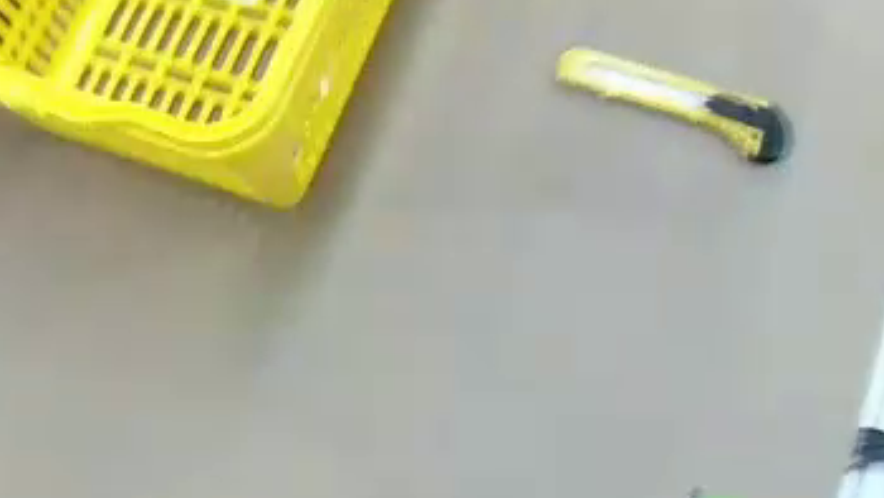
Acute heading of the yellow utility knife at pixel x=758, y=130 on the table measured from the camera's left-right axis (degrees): 24 degrees
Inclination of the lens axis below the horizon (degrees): 75 degrees
